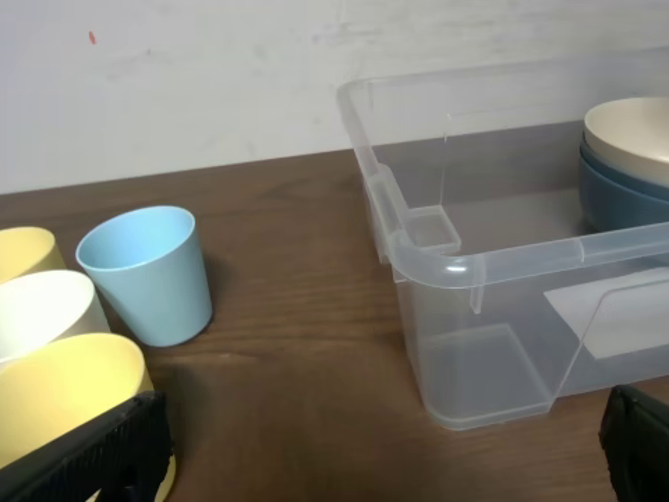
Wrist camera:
the depth move for the container at (555, 311) to reach the pale yellow cup at (9, 253), relative to the camera, is farther
As seen in the photo, from the white cup at (41, 308) the gripper is off to the right.
In this photo, the way the container at (555, 311) must go, left or right, to reach the white cup at (41, 308) is left.
If the robot picked up the pale yellow cup at (9, 253), it would carry it to the container at (555, 311) by moving it to the right in the frame.
